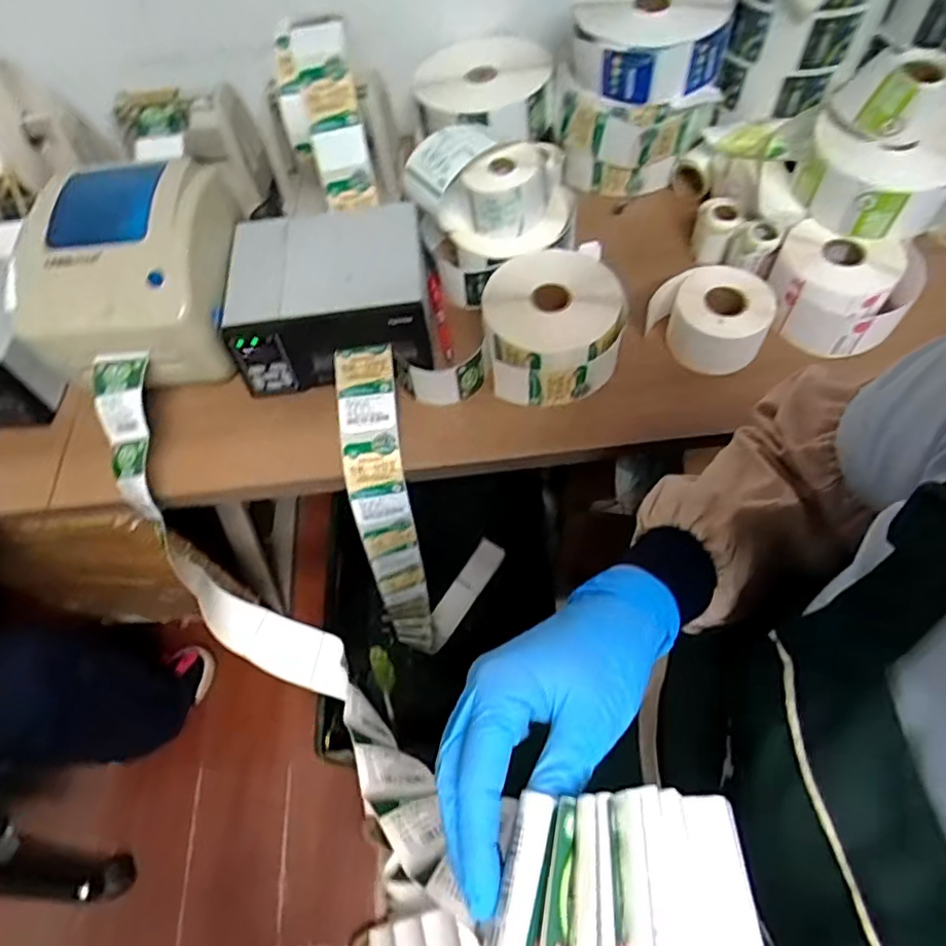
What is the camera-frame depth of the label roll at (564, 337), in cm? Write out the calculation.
Edges: (552, 248), (552, 406)
Actual span parallel to the image plane ≈ 18.1 cm
Span in pixels = 406 - 248 = 158 px
Focal length ≈ 610 px
Depth = focal length * actual span / span in pixels = 610 * 18.1 / 158 = 69.9 cm
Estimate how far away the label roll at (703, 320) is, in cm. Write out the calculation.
Edges: (645, 318), (775, 318)
Actual span parallel to the image plane ≈ 14.5 cm
Span in pixels = 775 - 645 = 130 px
Depth = focal length * actual span / span in pixels = 610 * 14.5 / 130 = 68.0 cm
